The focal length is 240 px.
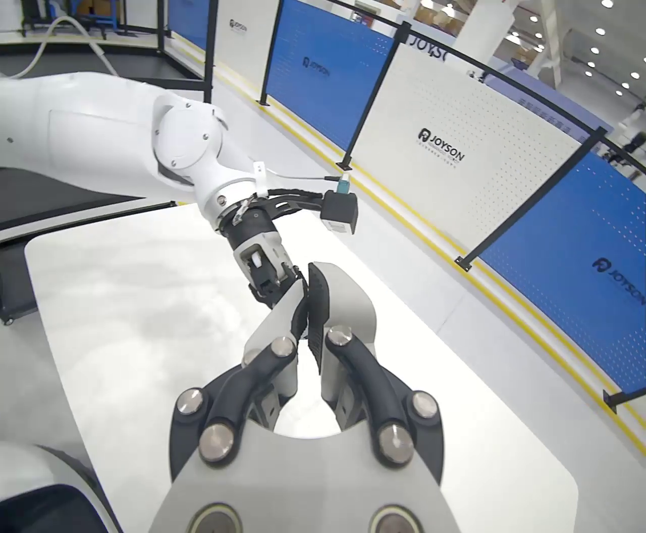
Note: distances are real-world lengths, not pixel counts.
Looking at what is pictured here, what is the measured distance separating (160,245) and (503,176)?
1813mm

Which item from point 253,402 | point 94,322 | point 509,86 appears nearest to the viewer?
point 253,402

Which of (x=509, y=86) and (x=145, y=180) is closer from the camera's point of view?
(x=145, y=180)

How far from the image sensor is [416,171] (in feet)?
5.765

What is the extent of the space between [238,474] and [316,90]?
2474 millimetres

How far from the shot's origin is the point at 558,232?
1.332 meters

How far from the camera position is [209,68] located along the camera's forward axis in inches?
26.14

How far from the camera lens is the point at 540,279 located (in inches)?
57.71

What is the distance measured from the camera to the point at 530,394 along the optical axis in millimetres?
1304

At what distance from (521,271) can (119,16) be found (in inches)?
192.75

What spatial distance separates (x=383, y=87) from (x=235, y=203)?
1.964 metres

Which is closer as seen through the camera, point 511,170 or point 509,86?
point 511,170

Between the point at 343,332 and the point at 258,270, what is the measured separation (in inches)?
6.83

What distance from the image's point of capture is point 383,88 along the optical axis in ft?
5.582

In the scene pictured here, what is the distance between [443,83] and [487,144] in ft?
1.553

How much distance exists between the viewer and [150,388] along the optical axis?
31.2 cm

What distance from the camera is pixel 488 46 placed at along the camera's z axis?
230.7cm

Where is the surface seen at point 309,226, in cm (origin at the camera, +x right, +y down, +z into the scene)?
(-2.1, -8.9, 63.4)

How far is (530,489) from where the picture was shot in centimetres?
37.4

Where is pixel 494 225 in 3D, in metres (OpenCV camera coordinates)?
(1.160, -0.231, 1.552)

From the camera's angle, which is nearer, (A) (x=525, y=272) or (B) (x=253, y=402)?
(B) (x=253, y=402)

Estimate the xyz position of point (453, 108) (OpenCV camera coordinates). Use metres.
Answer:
(0.865, -0.967, 1.477)

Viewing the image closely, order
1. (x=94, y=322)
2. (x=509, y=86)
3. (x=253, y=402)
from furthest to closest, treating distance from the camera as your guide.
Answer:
(x=509, y=86), (x=94, y=322), (x=253, y=402)
